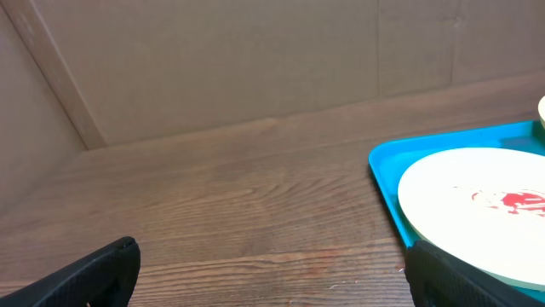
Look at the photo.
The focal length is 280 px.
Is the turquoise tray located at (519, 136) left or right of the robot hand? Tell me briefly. The turquoise tray? right.
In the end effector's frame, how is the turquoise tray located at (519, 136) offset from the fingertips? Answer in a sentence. It's 339 millimeters right, 71 millimeters down and 280 millimeters forward in the gripper's frame.
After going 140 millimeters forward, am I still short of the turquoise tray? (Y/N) Y.
